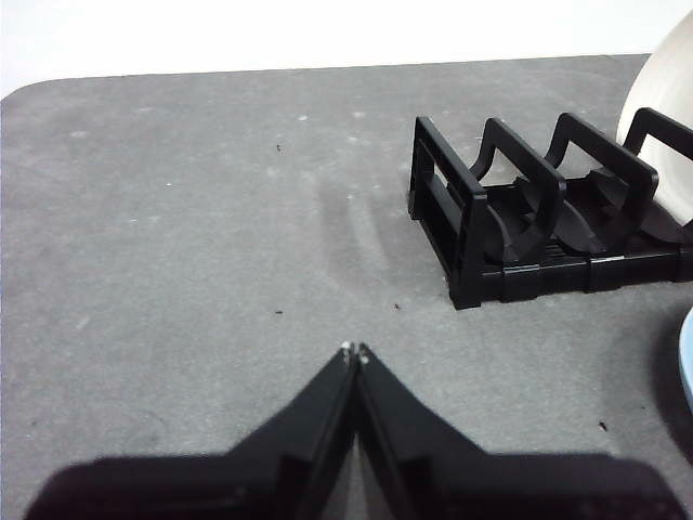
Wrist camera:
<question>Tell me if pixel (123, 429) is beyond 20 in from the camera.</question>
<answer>nope</answer>
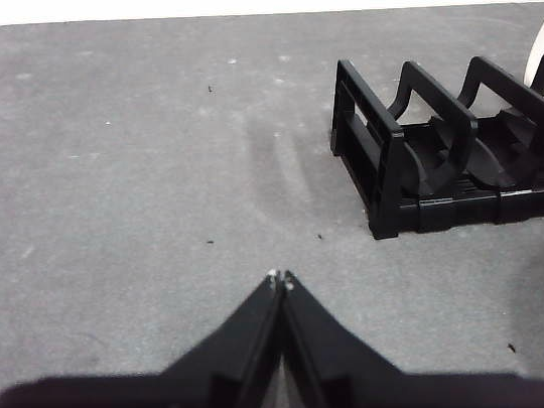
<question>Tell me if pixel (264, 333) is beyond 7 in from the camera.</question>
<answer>nope</answer>
